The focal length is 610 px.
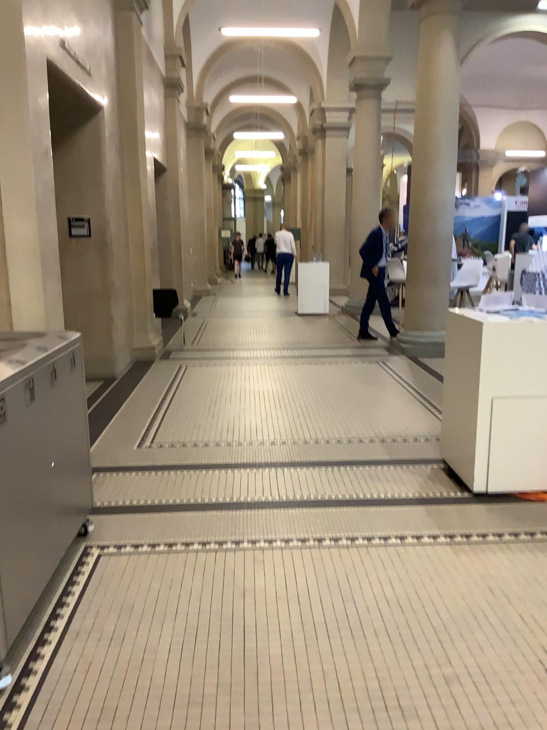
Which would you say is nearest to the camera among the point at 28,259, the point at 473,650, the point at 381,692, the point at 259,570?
the point at 381,692

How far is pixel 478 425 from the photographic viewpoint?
3.32 metres

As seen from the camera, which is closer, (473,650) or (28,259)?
(473,650)

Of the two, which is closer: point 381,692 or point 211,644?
point 381,692

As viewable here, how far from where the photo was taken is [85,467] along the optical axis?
2820 millimetres

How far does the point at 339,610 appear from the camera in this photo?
95.1 inches

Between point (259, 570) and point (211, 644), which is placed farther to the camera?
point (259, 570)

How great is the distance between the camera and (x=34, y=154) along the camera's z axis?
10.5ft

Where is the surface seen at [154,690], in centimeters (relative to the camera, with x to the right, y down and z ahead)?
(-39, 110, 200)

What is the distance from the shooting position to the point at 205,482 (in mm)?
3719

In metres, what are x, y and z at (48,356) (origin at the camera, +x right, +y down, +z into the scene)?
(-0.90, 0.00, 2.43)

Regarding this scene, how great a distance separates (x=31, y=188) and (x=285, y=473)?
222cm

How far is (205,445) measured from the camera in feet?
14.3

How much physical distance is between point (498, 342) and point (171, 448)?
7.62ft

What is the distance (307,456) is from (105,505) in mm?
1397

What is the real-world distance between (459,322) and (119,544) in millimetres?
2316

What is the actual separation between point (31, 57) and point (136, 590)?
3332 millimetres

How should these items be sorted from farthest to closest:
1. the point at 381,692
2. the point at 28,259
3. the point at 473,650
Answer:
the point at 28,259, the point at 473,650, the point at 381,692

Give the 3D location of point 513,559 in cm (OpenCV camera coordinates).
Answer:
(112, 94, 282)

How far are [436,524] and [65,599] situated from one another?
5.98 feet

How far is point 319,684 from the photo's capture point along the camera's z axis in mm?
2012

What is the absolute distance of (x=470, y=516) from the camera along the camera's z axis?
127 inches

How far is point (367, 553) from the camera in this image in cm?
288
